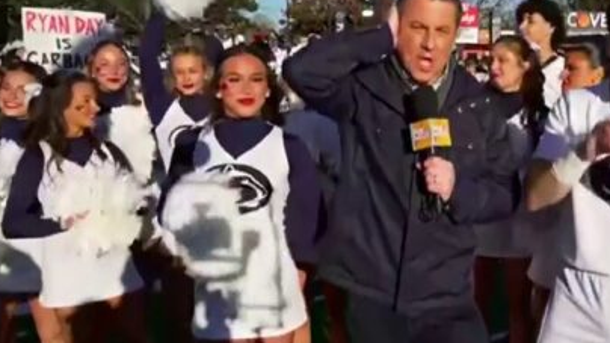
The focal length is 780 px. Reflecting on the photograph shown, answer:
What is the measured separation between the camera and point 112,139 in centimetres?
202

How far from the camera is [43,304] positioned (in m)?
2.11

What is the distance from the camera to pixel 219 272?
1.90 m

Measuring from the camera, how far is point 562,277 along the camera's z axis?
1723 mm

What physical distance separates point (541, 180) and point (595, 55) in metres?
0.31

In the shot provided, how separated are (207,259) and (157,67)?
1.58 ft

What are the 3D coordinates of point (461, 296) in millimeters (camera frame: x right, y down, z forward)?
(362, 291, 1766)

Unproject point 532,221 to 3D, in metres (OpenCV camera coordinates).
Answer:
(0.53, 0.12, 1.75)

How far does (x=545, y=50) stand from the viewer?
1767 mm

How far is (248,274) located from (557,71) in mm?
876

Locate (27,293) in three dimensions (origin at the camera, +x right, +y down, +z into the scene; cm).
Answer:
(-71, 32, 212)

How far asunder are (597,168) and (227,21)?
93 cm

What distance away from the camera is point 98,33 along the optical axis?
1964mm

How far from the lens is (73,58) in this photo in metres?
2.01

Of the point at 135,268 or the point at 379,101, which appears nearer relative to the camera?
the point at 379,101

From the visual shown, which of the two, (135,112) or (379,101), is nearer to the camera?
(379,101)

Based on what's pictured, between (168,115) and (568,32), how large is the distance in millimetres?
982

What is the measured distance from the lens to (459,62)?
1723 mm

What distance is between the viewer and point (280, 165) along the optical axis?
1.86m

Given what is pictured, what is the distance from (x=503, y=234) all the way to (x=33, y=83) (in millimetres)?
1209
